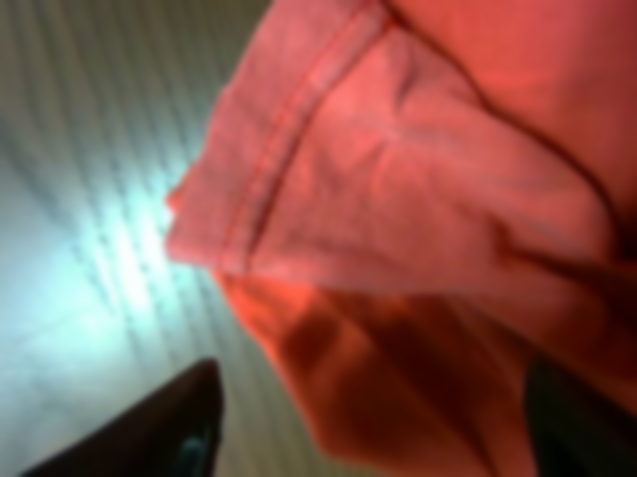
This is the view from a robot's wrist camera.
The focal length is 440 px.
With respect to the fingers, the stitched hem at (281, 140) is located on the left.
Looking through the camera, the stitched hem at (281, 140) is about 126 millimetres away.
